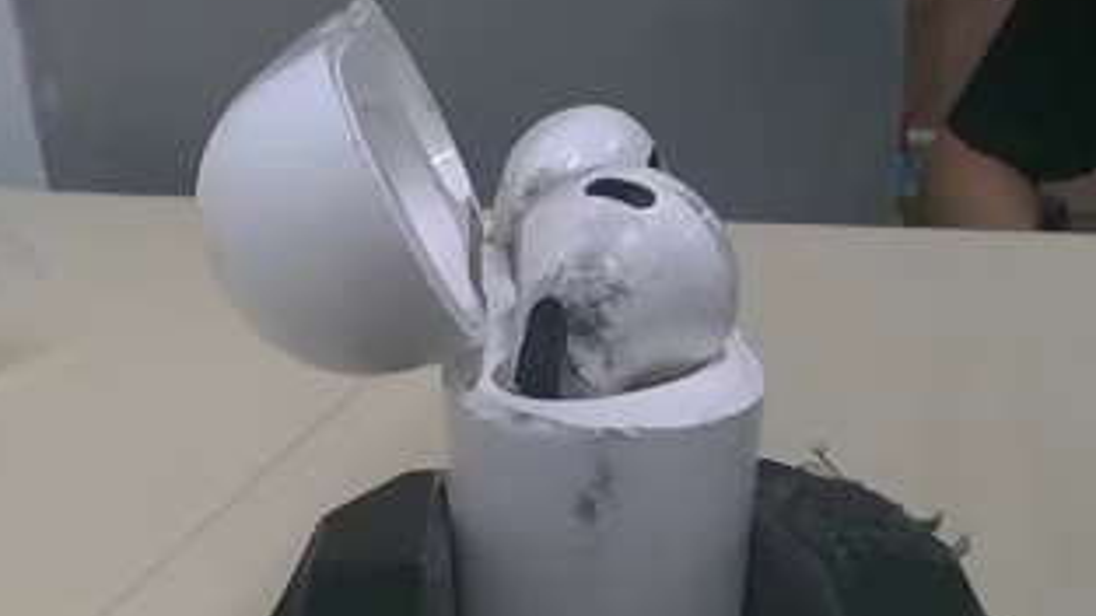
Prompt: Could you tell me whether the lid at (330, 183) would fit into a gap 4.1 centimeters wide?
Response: Yes.

